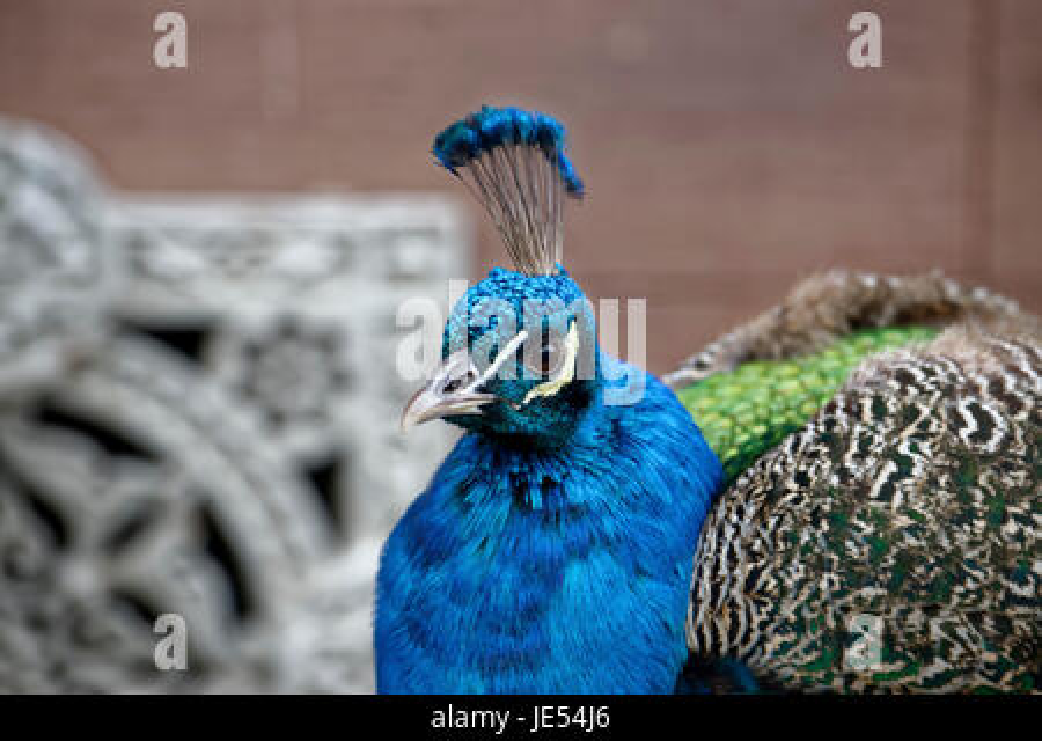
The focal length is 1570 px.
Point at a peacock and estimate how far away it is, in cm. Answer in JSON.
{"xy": [712, 482], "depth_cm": 57.9}
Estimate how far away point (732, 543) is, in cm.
55.4
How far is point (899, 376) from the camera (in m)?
0.590
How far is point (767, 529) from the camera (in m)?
0.551
